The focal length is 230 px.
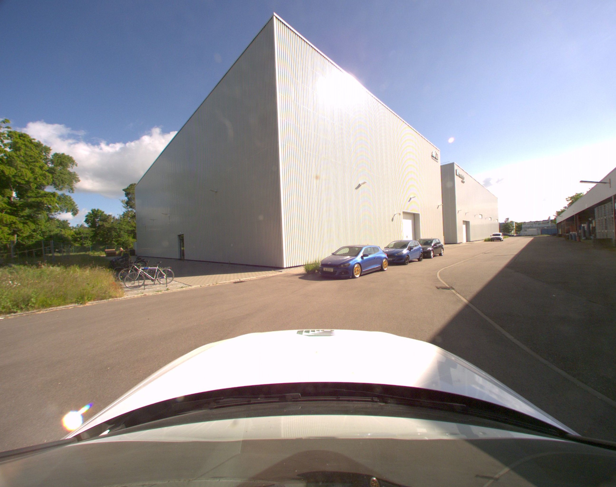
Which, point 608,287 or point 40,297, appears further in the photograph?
point 40,297

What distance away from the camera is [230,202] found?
57.2 ft

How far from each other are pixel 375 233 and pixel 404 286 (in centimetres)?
1305

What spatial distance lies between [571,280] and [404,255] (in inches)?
283

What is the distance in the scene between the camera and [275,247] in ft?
44.9

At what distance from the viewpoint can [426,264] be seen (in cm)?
1375

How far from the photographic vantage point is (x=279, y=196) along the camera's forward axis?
13.2 meters

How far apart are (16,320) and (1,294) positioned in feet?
4.40

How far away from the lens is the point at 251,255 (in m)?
15.7

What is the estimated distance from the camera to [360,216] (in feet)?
62.0

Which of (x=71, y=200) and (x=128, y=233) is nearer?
(x=71, y=200)

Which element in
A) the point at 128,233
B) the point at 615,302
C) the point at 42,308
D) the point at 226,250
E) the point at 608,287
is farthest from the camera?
the point at 128,233

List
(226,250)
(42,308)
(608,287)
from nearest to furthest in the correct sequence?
(608,287), (42,308), (226,250)

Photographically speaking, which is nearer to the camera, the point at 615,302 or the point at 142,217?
the point at 615,302

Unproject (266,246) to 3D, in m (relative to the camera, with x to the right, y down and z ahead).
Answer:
(-2.89, 0.27, 14.35)

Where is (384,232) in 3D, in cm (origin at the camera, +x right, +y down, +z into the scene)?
(684, -87, 2173)

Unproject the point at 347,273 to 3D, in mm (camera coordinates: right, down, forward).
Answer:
(1446, 1277, 9432)

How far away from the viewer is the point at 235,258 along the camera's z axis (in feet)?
56.0

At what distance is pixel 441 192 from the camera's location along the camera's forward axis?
3450cm

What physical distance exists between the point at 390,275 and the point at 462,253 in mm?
14286

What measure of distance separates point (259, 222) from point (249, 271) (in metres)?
3.35

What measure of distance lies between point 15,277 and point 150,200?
33928 millimetres

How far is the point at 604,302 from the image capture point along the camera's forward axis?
15.4ft
